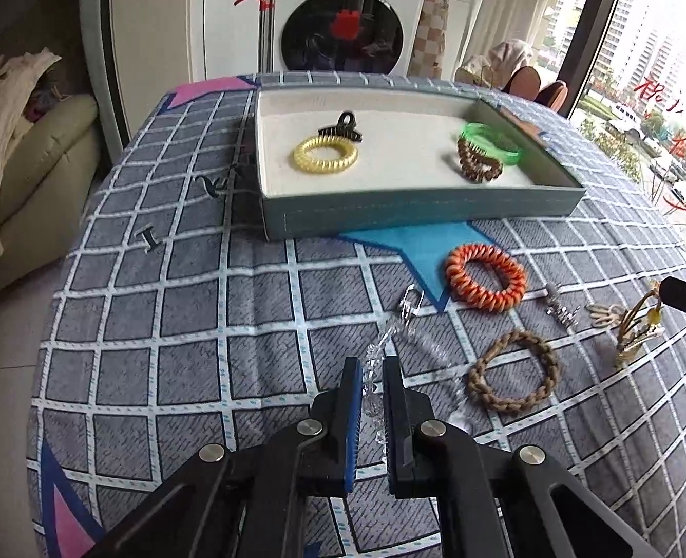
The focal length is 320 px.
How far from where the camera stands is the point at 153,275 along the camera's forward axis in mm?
178

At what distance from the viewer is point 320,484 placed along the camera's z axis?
6.5 centimetres

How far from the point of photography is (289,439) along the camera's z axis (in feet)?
0.24

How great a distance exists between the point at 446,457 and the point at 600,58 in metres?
1.44

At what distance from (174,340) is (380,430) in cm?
11.6

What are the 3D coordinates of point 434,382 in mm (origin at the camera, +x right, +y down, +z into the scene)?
(45, 52, 148)

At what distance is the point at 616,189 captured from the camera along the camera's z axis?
12.89 inches

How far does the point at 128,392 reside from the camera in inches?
5.18

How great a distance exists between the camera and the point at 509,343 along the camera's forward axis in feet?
0.53

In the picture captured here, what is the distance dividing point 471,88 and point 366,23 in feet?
2.68

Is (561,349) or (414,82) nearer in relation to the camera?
(561,349)

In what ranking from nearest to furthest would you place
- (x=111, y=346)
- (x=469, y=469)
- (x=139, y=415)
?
(x=469, y=469), (x=139, y=415), (x=111, y=346)

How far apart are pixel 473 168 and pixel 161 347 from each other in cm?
27.7

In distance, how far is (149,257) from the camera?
18.7cm

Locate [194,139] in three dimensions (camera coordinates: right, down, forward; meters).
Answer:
(-0.158, -0.145, 0.284)

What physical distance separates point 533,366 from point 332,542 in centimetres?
14.2

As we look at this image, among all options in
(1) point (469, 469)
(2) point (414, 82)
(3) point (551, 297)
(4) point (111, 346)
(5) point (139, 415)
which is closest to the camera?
(1) point (469, 469)

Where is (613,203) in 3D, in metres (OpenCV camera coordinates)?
(0.354, -0.104, 0.297)

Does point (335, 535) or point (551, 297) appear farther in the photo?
point (551, 297)

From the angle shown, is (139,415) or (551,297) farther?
(551,297)

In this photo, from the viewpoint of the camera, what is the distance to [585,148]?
1.347ft

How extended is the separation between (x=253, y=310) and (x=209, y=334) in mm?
28

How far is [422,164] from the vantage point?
0.27 meters
